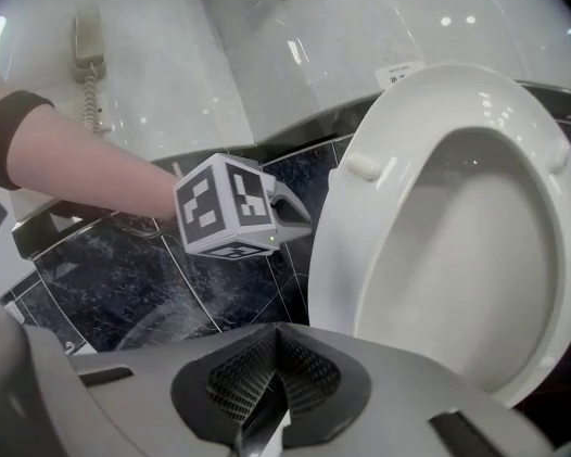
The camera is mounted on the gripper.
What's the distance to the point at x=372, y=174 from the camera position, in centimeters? 14.1 cm.
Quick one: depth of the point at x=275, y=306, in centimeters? 53.0 cm.
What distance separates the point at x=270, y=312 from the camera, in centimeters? 51.3 cm.
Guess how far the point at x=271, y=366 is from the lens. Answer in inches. 3.4 in.
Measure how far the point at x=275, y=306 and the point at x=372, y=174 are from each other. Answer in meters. 0.517 m.
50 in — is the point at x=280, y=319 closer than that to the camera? Yes.
